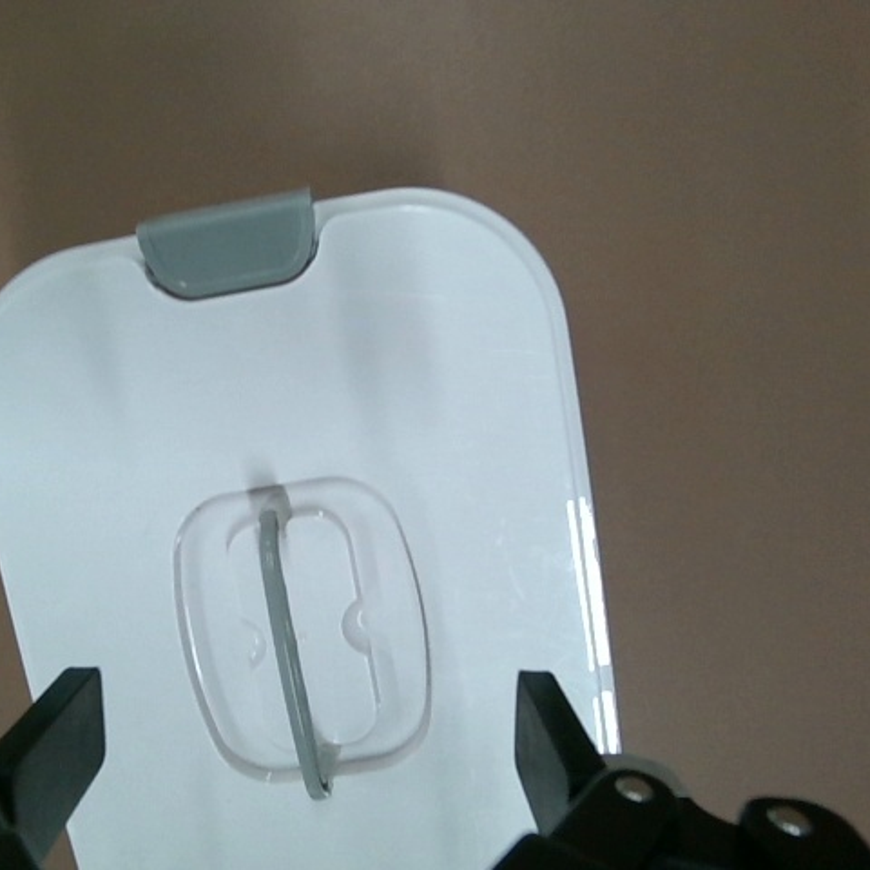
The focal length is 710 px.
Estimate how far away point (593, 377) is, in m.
0.413
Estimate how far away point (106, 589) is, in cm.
27.9
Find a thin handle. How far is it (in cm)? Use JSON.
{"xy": [289, 653], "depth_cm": 27.1}
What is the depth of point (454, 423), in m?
0.262
